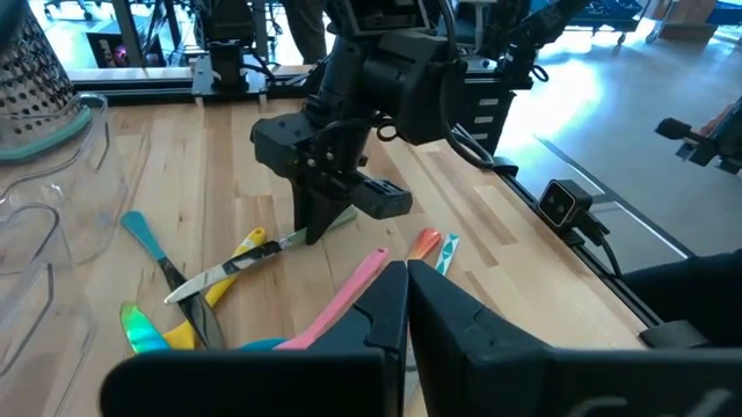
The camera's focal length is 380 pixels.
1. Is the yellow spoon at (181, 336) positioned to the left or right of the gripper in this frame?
Left.
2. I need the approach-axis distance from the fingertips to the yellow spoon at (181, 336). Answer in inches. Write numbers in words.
Six inches.
